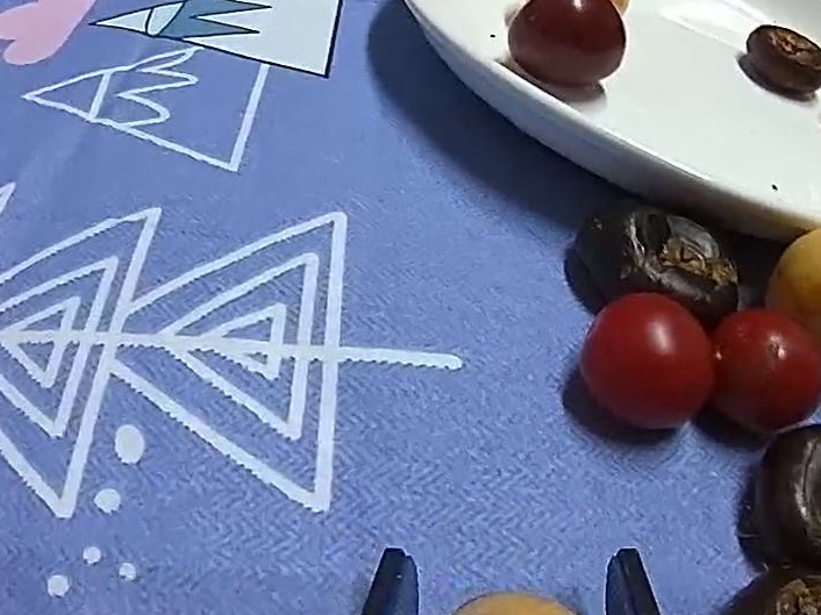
Distance to the camera of the white oval plate @ x=680, y=130, compared with the small red tomato @ x=648, y=366: farther.
Relative to the dark red fruit @ x=570, y=30, the small red tomato @ x=648, y=366 is, in the camera's directions, 0.4 inches to the right, 4.5 inches down and 2.5 inches back.
To be horizontally centred in the photo, the white oval plate @ x=680, y=130 would need to move left.
the on-screen vertical direction for getting the small red tomato @ x=648, y=366 to the white oval plate @ x=680, y=130 is up
